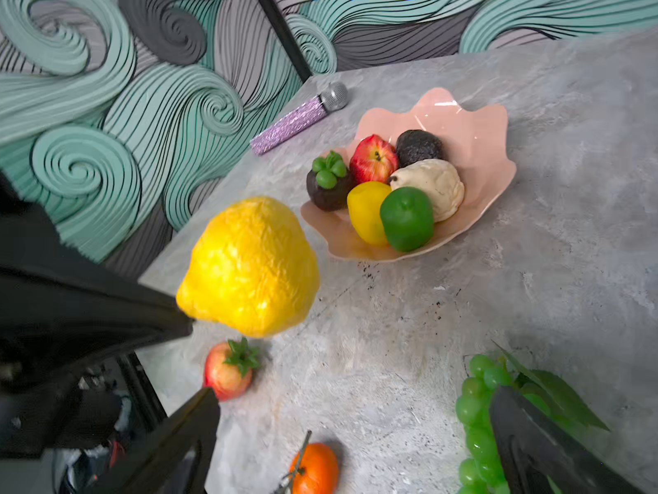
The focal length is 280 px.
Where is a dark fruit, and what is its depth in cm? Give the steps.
Location: (418, 146)
Endpoints: (396, 150), (441, 142)
Span in the image = sqrt((441 - 396)^2 + (150 - 142)^2) = 46 px
Actual span: about 5.3 cm
Depth = focal length * actual span / span in the image = 280 * 5.3 / 46 = 32.3 cm
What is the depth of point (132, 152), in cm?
57.6
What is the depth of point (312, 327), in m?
0.336
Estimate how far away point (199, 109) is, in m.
0.644
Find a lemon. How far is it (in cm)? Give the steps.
Location: (250, 283)
Endpoints: (195, 244), (318, 288)
Span in the image = sqrt((318 - 195)^2 + (288 - 244)^2) = 131 px
Actual span: about 4.9 cm
Depth = focal length * actual span / span in the image = 280 * 4.9 / 131 = 10.5 cm
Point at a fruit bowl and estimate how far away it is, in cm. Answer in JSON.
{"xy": [472, 132], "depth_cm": 33.5}
